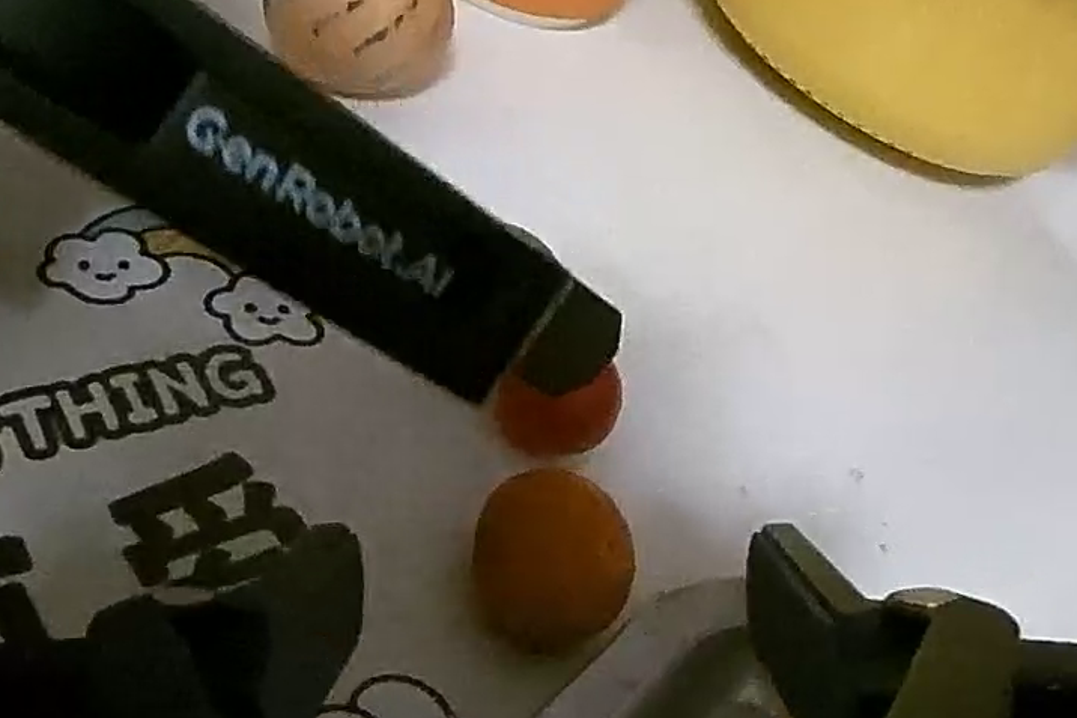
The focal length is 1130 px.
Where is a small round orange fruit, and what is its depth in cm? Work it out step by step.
Location: (557, 556)
Endpoints: (553, 468), (553, 654)
Span in the image = 654 - 468 = 186 px
True span ≈ 3.1 cm
Distance from the camera = focal length * true span / span in the image = 1130 * 3.1 / 186 = 18.8 cm
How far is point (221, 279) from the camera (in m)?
0.222
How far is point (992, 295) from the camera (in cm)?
34.4
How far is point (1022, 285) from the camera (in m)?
0.357
